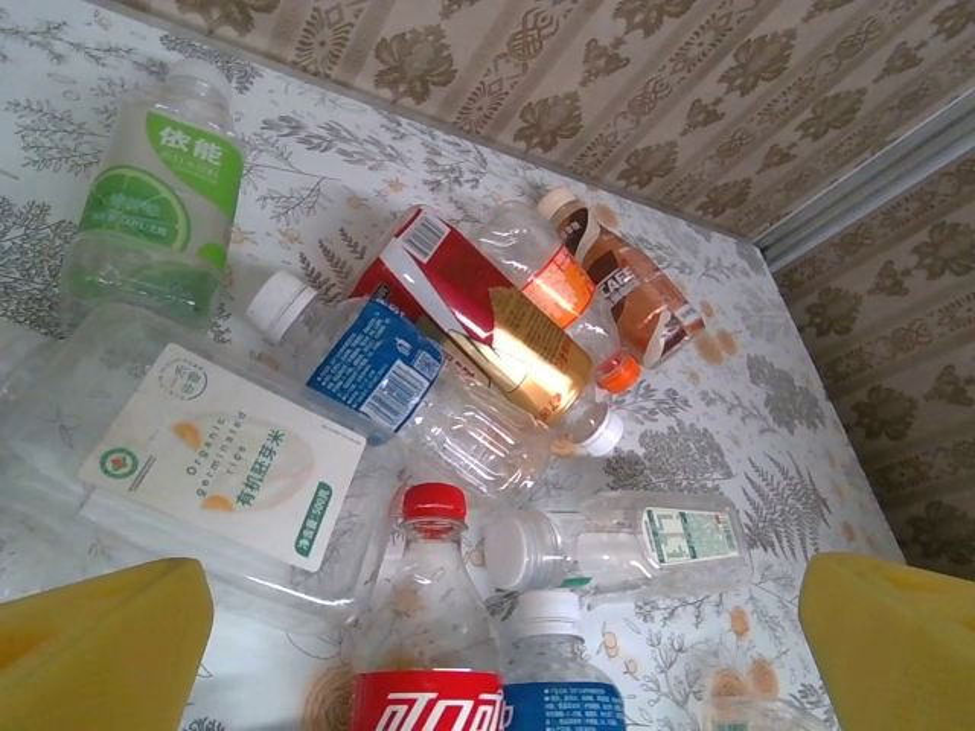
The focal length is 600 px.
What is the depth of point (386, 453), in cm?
26.2
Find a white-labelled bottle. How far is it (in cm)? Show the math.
Position in the image: (631, 547)
Edge pixels: (612, 492), (620, 598)
Size in the image = √((620 − 612)² + (598 − 492)²) = 106 px
Real size ≈ 6.0 cm
Distance from the camera = focal length × real size ÷ size in the image = 600 × 6.0 ÷ 106 = 34.0 cm
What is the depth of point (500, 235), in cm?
38.1
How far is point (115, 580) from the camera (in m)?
0.082
